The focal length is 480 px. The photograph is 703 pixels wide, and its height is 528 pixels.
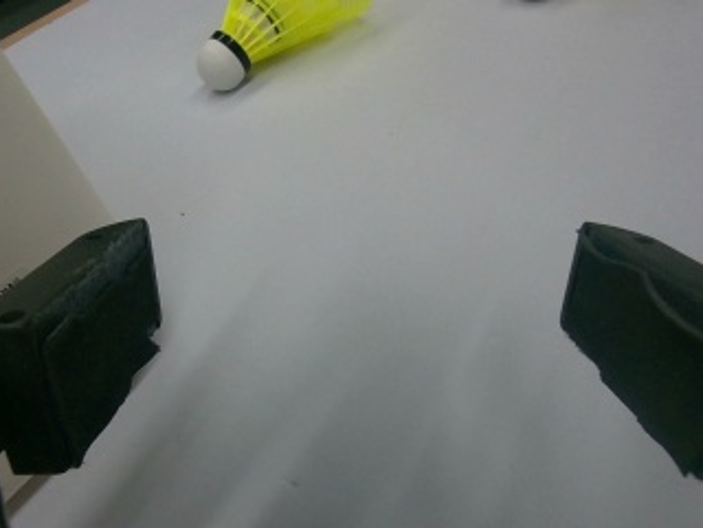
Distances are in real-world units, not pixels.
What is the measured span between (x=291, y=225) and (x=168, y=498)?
4.13 inches

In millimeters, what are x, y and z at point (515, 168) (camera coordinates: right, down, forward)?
(65, -38, 193)

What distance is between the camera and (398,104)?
234mm

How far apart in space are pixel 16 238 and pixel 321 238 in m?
0.100

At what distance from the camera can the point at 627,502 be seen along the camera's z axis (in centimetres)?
11.4

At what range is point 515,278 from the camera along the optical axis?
159mm

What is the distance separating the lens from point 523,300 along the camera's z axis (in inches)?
6.04

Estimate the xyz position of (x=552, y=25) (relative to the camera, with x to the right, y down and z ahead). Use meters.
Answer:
(0.109, -0.129, 0.262)

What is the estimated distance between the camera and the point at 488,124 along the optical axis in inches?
8.43

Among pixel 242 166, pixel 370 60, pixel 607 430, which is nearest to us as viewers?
pixel 607 430

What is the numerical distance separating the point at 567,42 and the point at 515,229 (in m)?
0.136

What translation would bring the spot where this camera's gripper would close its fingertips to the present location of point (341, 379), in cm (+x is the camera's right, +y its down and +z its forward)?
(-0.3, 3.9, 3.7)

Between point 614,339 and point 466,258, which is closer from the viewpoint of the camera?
point 614,339

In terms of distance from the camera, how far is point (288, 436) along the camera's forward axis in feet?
0.443

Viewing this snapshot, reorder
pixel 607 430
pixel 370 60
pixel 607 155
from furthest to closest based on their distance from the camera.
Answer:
1. pixel 370 60
2. pixel 607 155
3. pixel 607 430

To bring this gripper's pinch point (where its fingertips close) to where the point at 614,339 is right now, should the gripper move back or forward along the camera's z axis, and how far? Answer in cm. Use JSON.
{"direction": "back", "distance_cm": 2.5}

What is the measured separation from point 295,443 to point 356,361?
1.18 inches

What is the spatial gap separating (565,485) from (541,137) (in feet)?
0.457

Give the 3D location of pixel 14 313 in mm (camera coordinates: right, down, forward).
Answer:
(-48, 7, 65)

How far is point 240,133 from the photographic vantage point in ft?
0.786

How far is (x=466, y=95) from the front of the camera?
23.1 centimetres

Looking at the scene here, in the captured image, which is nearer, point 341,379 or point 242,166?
point 341,379

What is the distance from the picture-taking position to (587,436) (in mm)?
125

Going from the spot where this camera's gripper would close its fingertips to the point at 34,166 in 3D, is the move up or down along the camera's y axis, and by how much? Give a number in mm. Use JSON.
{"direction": "up", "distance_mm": 20}

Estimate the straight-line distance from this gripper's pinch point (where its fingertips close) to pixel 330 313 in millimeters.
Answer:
57

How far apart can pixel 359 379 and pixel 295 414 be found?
21 millimetres

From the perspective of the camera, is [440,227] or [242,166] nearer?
[440,227]
